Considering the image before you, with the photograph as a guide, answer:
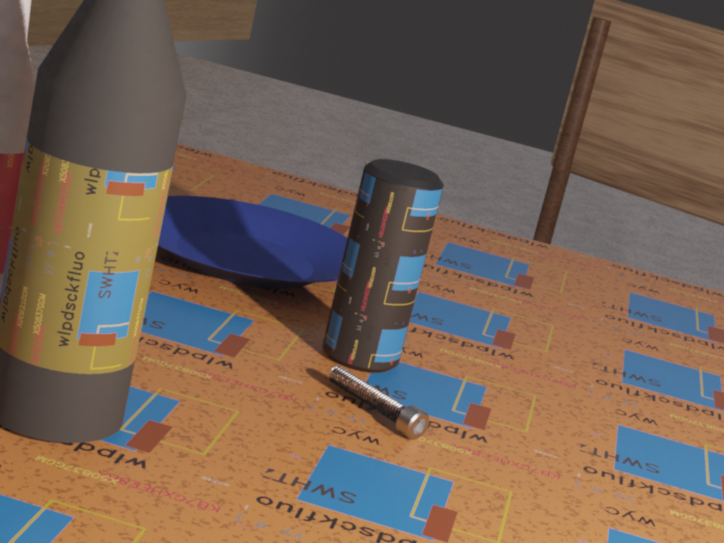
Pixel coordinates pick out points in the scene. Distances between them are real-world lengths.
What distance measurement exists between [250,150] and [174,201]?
325.6cm

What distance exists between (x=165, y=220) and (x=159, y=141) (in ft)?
1.377

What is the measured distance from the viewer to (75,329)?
2.516ft

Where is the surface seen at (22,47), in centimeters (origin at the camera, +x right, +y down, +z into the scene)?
(-19.4, -12.8, 85.6)

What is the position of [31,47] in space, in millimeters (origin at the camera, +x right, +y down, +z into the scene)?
(-1126, -763, 5110)

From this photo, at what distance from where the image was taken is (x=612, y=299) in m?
1.284

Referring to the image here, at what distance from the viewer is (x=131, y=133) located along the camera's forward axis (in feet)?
2.426

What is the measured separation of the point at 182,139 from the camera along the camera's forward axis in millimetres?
4369

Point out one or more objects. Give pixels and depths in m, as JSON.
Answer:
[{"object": "can", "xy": [382, 265], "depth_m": 0.962}, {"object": "plate", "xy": [250, 242], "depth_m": 1.188}]

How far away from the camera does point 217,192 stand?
1.320 m

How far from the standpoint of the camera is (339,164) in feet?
14.826

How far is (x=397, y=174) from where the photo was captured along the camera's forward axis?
3.124 feet

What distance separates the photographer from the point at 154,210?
769 millimetres

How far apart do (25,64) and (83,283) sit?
0.167 metres

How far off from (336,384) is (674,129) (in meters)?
1.349

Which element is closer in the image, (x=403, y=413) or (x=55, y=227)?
(x=55, y=227)

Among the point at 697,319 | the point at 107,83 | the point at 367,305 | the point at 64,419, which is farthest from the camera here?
the point at 697,319

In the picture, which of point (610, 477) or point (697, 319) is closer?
point (610, 477)
